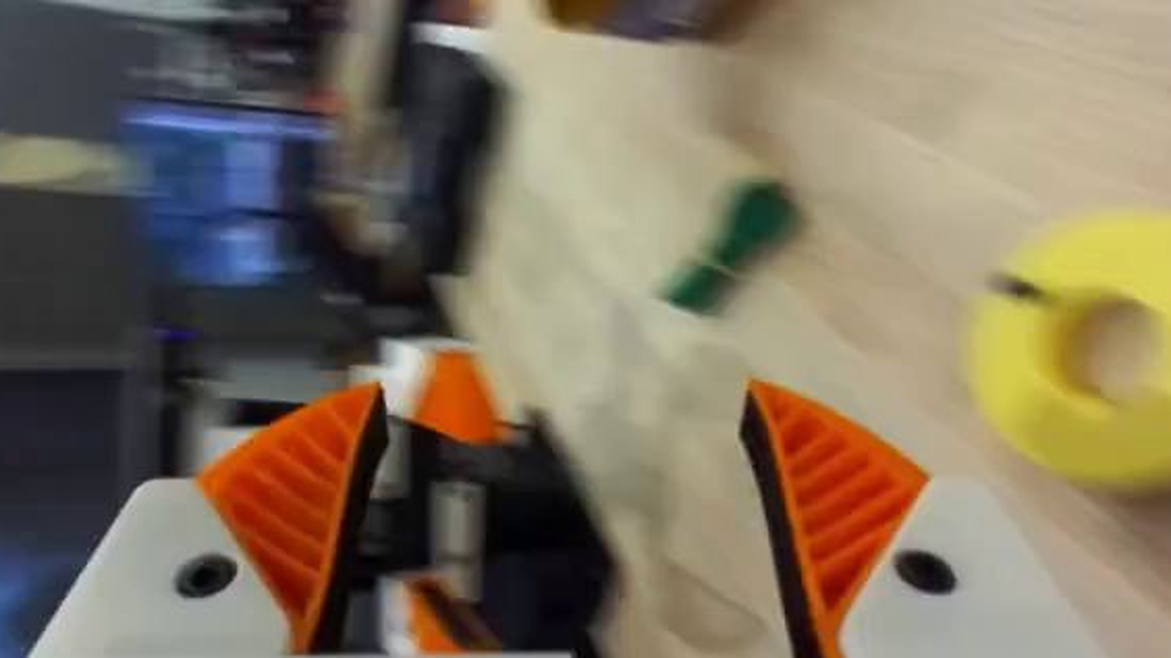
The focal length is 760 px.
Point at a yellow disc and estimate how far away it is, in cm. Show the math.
Position in the image: (1109, 260)
Edge pixels: (1084, 221), (1084, 482)
Size in pixels = 482 − 221 = 261 px
True size ≈ 8.6 cm
Distance = focal length × true size / size in pixels = 760 × 8.6 / 261 = 25.0 cm
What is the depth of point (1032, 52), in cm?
28.5
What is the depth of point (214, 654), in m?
0.148
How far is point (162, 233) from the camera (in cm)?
195.9
